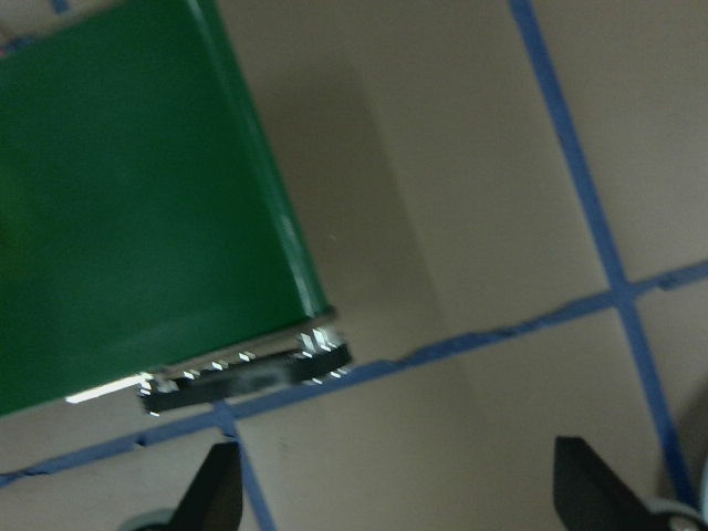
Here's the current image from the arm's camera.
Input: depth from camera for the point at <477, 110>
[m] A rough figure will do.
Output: I'd say 0.28 meters.
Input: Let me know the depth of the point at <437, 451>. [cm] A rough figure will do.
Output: Roughly 31 centimeters.
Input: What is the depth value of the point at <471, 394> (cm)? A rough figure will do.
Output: 30 centimeters.
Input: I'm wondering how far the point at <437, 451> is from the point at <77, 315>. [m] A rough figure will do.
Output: ~0.21 meters
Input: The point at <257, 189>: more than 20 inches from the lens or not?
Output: No
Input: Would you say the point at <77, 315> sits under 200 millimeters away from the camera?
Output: No
